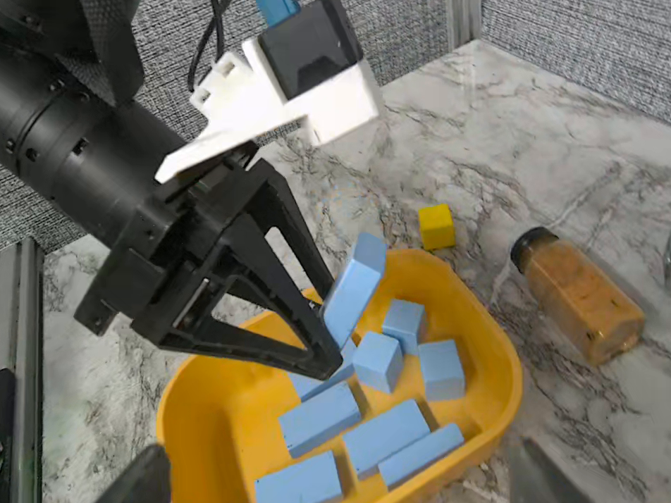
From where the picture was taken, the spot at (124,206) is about 7.4 inches away.
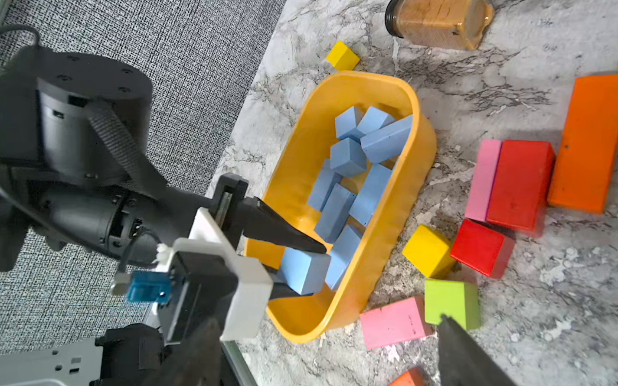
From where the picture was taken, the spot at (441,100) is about 11.5 inches away.
